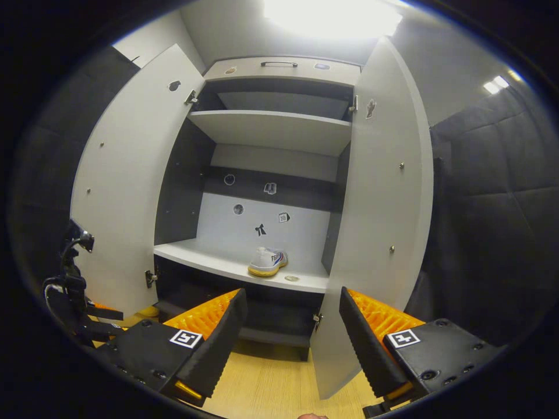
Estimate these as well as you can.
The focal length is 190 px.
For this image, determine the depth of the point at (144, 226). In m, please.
0.376 m or so.
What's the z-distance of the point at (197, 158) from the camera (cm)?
It's 58.4 cm away.
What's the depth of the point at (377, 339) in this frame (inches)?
About 2.5 in.
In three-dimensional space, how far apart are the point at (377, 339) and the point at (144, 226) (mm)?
The distance is about 500 mm.
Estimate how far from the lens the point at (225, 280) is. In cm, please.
Estimated at 64.5 cm.
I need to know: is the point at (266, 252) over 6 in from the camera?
Yep.
